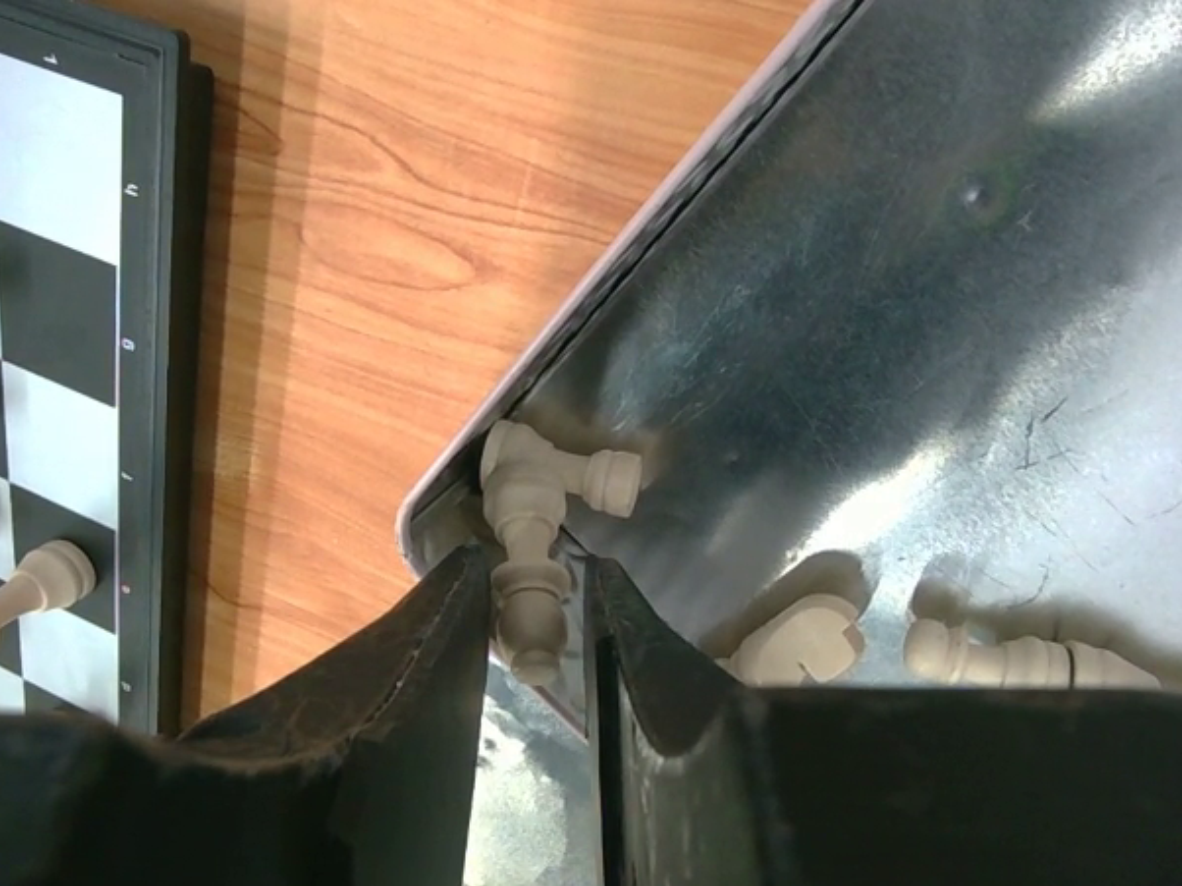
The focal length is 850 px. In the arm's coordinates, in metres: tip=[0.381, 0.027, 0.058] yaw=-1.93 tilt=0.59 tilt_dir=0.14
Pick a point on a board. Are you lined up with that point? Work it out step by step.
Board: pixel (52, 185)
Going straight down, the gripper lands at: (533, 568)
Gap right in the picture ≈ -0.119 m
Gap up in the picture ≈ 0.063 m
Picture right, in the arm's axes = (cos(yaw), sin(yaw)) = (cos(-1.93), sin(-1.93)) = (-0.352, -0.936)
Picture up, in the arm's axes = (-sin(yaw), cos(yaw)) = (0.936, -0.352)
Move = gap right × picture right + gap up × picture up = -0.119 × (-0.352, -0.936) + 0.063 × (0.936, -0.352) = (0.101, 0.089) m
New position = tip + move = (0.381, 0.027) + (0.101, 0.089) = (0.482, 0.116) m
Length of the move = √(0.101² + 0.089²) = 0.135 m
Lined up (within 0.02 m)? 0.135 ≥ 0.02, so no
